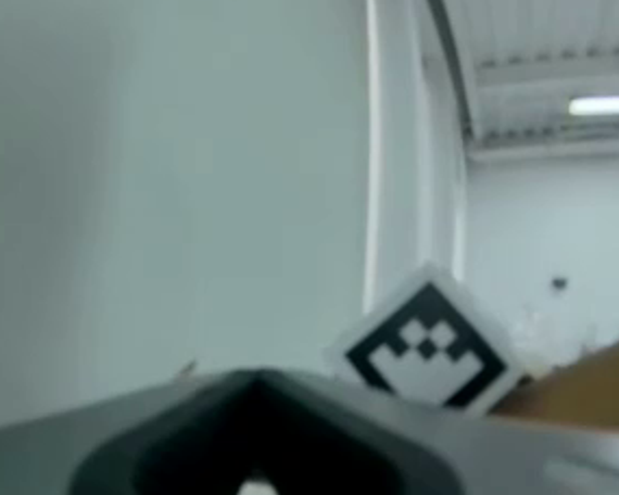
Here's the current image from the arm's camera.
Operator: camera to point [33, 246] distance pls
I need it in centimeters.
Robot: 24.9
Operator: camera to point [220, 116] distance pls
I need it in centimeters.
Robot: 47.8
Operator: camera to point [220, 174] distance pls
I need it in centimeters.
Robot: 48.4
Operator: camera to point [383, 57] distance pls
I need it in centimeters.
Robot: 119.3
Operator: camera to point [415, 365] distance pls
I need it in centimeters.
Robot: 14.0
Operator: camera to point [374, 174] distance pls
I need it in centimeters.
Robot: 116.3
